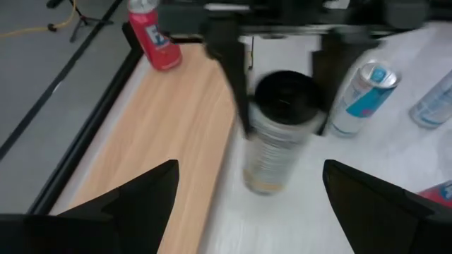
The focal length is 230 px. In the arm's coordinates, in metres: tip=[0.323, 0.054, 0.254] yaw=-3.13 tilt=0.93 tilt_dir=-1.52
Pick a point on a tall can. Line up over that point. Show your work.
Tall can: pixel (279, 130)
Going straight down, the gripper lands at: (245, 242)
Gap right in the image ~ 0.025 m
Gap up in the image ~ 0.045 m
Image right, in the arm's axes = (cos(yaw), sin(yaw)) = (cos(-3.13), sin(-3.13)) = (-1.000, -0.012)
Image up, in the arm's axes = (-sin(yaw), cos(yaw)) = (0.012, -1.000)
Move = gap right * image right + gap up * image up = 0.025 * (-1.000, -0.012) + 0.045 * (0.012, -1.000) = (-0.024, -0.045) m
New position = tip + move = (0.323, 0.054) + (-0.024, -0.045) = (0.299, 0.009) m
Distance to move = sqrt((-0.024)**2 + (-0.045)**2) = 0.051 m
Lined up before the move (within 0.02 m)? 0.051 >= 0.02, so no
